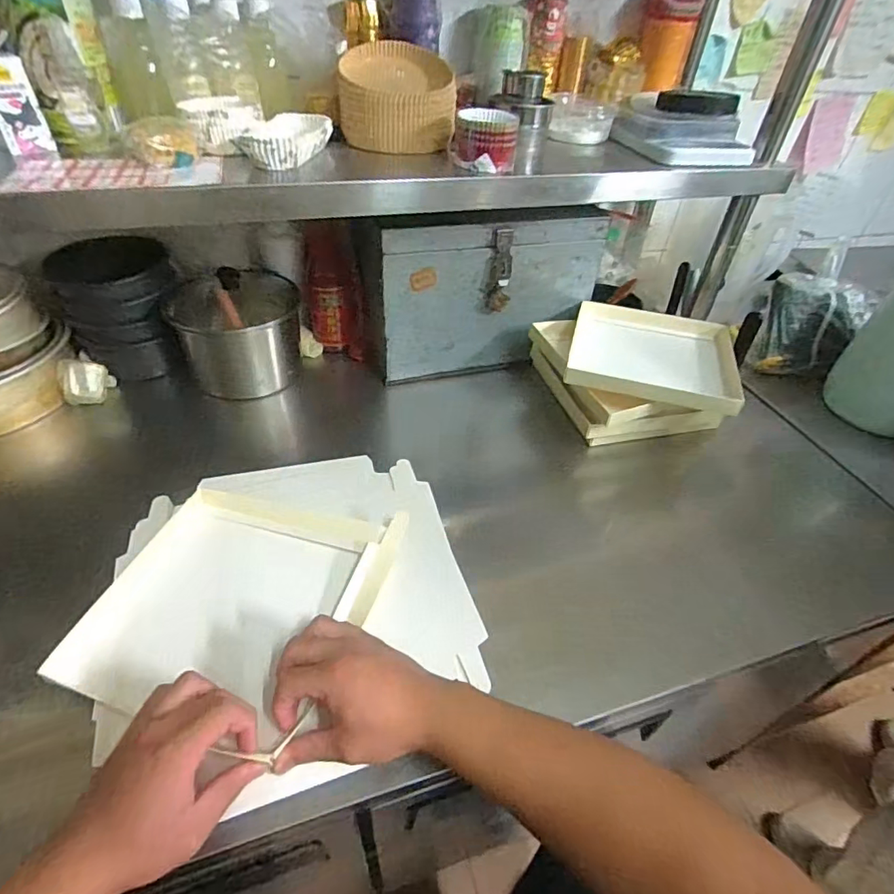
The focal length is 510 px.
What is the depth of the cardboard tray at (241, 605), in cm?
51.2
